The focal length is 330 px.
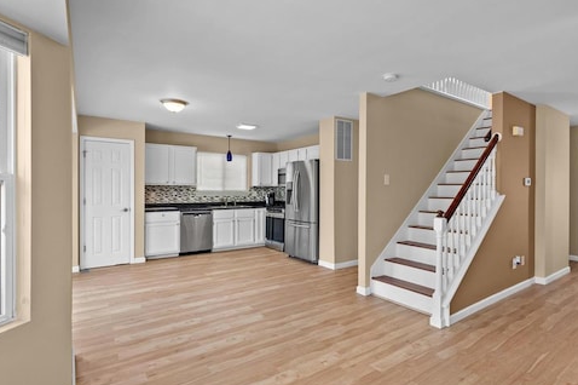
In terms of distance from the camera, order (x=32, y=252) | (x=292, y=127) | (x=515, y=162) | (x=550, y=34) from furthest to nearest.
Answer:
(x=292, y=127) → (x=515, y=162) → (x=550, y=34) → (x=32, y=252)

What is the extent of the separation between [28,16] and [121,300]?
10.1 ft

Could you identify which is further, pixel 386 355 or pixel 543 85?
pixel 543 85

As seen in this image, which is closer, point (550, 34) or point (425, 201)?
point (550, 34)

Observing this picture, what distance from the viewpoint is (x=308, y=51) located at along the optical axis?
276cm

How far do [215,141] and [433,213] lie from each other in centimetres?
496

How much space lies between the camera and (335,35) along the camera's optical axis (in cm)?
245

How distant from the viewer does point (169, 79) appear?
11.9ft

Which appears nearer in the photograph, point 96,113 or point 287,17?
point 287,17

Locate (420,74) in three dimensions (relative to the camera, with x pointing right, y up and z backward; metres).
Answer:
(1.31, 1.17, -3.17)

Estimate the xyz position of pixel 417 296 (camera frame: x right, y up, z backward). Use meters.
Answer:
(1.34, -1.07, -3.29)

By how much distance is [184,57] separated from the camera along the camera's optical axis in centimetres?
302

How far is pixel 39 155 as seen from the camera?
1.93 meters

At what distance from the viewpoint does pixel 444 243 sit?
3.00 meters

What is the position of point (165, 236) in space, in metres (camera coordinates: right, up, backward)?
(-2.22, -0.81, -6.27)

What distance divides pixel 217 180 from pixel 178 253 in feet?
6.22

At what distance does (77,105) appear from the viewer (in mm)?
4819

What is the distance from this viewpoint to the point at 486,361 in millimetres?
2311

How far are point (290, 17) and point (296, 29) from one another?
0.17 metres

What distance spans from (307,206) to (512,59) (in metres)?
3.63

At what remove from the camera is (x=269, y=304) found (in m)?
3.66

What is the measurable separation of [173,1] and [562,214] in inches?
217

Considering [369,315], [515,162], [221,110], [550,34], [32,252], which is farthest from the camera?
[221,110]
